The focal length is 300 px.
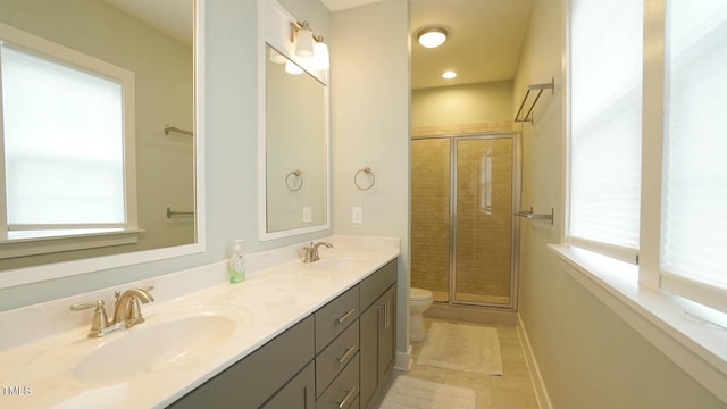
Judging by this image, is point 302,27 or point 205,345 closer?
point 205,345

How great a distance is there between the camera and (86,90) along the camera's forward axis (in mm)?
937

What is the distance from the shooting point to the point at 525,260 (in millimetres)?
2846

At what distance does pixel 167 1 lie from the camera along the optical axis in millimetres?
1171

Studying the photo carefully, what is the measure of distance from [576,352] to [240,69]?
1.98 meters

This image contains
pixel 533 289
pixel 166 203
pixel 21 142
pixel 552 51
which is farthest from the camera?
pixel 533 289

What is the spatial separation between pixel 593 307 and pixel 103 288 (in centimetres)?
164

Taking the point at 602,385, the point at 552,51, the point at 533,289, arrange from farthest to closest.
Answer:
the point at 533,289, the point at 552,51, the point at 602,385

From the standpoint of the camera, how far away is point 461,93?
3715 millimetres

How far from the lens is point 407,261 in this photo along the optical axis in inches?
87.0

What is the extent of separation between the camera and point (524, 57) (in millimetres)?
2707

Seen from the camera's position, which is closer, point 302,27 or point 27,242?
point 27,242

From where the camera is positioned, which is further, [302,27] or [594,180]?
[302,27]

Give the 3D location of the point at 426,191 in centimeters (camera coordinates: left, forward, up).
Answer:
(-77, 367, 16)

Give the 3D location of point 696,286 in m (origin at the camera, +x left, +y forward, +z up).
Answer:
(-0.66, 0.59, -0.16)

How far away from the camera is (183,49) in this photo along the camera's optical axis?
121 centimetres

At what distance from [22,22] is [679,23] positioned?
160 centimetres

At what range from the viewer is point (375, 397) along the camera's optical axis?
67.6 inches

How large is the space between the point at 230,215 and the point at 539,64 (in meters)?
2.20

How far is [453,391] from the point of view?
1965mm

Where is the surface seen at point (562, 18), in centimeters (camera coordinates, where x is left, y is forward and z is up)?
(-98, 147, 92)

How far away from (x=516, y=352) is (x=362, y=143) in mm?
2158

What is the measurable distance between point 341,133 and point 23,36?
170 centimetres
